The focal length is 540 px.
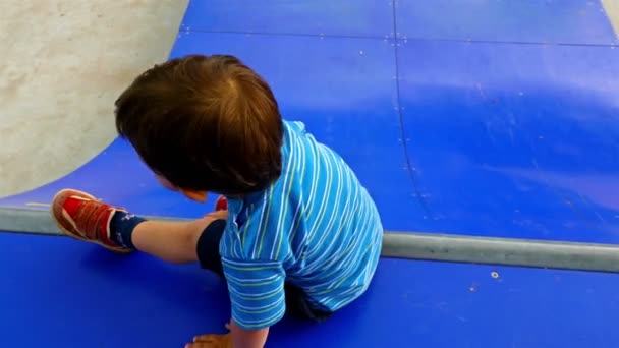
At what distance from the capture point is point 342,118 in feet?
5.44

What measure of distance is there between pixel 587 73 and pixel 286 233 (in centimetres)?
146

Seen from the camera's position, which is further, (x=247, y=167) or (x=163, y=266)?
(x=163, y=266)

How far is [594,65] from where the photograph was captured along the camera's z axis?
5.88ft

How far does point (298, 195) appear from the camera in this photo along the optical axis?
2.38 ft

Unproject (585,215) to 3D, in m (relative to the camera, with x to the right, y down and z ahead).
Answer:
(0.69, 0.10, 1.34)

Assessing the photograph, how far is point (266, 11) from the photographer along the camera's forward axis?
2.06 metres

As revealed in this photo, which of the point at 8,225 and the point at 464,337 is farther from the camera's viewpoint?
the point at 8,225

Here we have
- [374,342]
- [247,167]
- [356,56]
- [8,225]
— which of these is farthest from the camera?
[356,56]

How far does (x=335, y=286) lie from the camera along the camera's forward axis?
0.94 metres

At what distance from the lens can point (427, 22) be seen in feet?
6.53

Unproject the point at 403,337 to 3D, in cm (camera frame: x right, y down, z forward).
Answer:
(18, 31, 101)

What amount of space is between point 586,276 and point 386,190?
0.51 metres

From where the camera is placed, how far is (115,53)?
232 cm

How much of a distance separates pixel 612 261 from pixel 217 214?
0.82 meters

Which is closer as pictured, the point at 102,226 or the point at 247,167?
the point at 247,167

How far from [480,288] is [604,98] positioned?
97 cm

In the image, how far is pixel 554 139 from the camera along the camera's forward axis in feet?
5.16

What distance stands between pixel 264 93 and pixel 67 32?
2.15 m

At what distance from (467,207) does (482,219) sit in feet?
0.19

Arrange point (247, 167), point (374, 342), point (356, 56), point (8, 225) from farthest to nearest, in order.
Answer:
1. point (356, 56)
2. point (8, 225)
3. point (374, 342)
4. point (247, 167)

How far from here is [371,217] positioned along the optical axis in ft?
3.14

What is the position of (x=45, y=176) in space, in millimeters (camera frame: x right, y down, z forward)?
(-930, 9, 1895)
